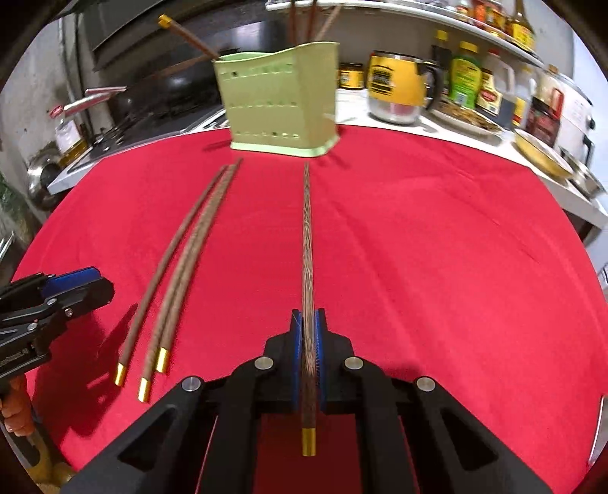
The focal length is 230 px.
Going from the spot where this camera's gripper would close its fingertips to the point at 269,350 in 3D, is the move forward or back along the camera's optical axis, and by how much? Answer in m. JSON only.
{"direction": "back", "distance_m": 0.044}

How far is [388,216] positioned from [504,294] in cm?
11.7

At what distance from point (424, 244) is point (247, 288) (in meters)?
0.134

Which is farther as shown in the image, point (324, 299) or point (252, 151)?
point (252, 151)

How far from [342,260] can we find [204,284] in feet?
0.322

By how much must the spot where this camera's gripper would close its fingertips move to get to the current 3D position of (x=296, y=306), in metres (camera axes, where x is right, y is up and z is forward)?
(-0.007, 0.008, 0.011)

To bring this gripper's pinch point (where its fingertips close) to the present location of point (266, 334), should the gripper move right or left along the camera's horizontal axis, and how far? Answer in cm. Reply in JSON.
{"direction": "left", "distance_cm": 2.4}

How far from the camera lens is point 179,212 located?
0.208 metres

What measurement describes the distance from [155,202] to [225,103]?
5.92 inches

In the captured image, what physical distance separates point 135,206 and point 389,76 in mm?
413

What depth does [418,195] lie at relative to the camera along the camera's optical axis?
200 millimetres

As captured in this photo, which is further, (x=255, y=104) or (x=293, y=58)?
(x=255, y=104)

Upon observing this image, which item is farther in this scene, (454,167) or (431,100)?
(431,100)

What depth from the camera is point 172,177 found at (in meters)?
0.258

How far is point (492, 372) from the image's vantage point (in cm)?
9.8

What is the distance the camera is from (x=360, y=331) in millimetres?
128

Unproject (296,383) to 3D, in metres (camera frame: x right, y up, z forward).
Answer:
(-0.003, -0.041, 0.070)

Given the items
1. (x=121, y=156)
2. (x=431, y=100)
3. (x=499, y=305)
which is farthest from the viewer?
(x=121, y=156)

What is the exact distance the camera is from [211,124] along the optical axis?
399 millimetres

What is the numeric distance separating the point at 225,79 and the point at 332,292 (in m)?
0.267

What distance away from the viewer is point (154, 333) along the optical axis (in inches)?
4.94

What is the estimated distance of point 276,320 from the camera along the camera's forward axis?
13.5 centimetres

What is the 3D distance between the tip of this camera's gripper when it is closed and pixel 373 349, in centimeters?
4.0

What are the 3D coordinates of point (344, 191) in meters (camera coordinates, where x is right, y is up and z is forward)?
(0.035, 0.063, 0.208)

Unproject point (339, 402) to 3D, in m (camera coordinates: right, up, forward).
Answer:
(0.010, -0.044, 0.062)

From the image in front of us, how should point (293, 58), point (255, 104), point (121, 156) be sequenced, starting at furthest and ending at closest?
point (121, 156) > point (255, 104) > point (293, 58)

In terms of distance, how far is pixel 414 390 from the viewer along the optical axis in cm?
6.2
